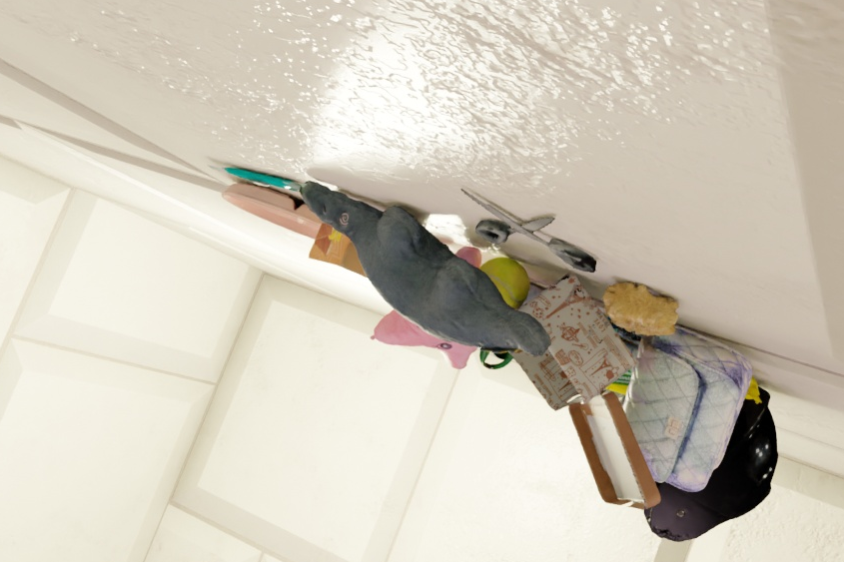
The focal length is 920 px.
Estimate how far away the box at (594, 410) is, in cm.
105.9
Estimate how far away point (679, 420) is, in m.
1.065
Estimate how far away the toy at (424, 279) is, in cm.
99.9
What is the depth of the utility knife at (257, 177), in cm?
113.8
